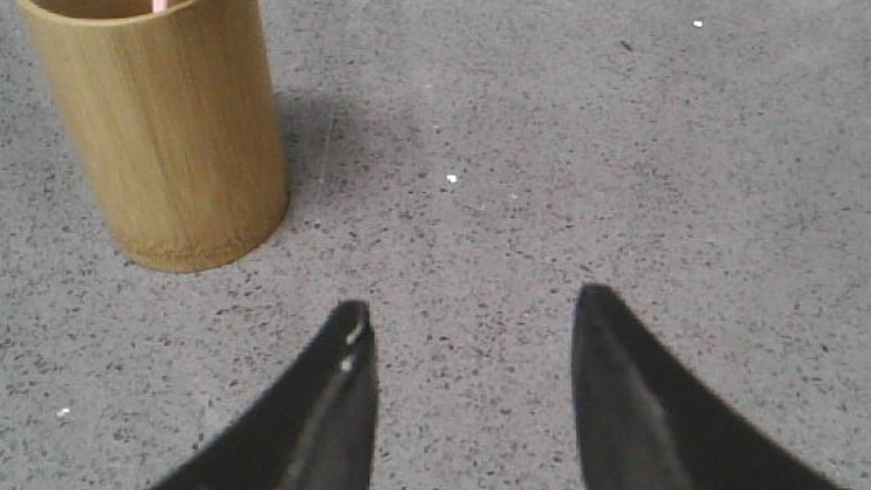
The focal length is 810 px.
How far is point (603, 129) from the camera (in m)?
0.43
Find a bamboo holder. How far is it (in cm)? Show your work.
Pixel: (163, 93)
Endpoints: (66, 124), (263, 46)
Apparent size = √((263 − 66)² + (124 − 46)²) = 212 px
Real size ≈ 7.5 cm
Distance from the camera = focal length × real size / apparent size = 810 × 7.5 / 212 = 28.7 cm
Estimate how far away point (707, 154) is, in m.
0.42
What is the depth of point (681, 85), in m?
0.46
